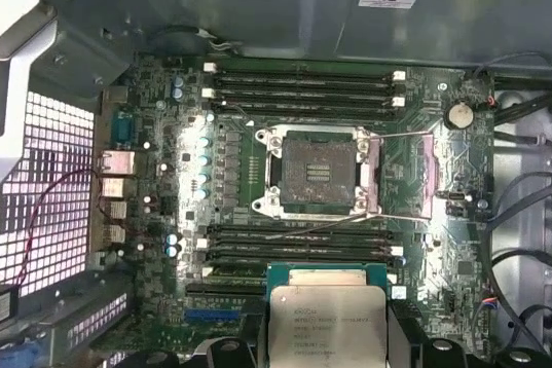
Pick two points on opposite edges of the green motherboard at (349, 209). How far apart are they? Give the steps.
Actual size ≈ 28.9 cm
Edge pixels: (128, 203), (487, 214)
Apparent size = √((487 − 128)² + (214 − 203)²) = 359 px
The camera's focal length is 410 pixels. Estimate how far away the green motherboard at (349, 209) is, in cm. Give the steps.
Distance = focal length × actual size / apparent size = 410 × 28.9 / 359 = 33.0 cm
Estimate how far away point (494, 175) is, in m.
0.345
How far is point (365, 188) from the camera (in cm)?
32.4
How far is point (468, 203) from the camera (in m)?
0.330
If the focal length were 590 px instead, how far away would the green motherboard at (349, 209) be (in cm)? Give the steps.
Distance = focal length × actual size / apparent size = 590 × 28.9 / 359 = 47.5 cm
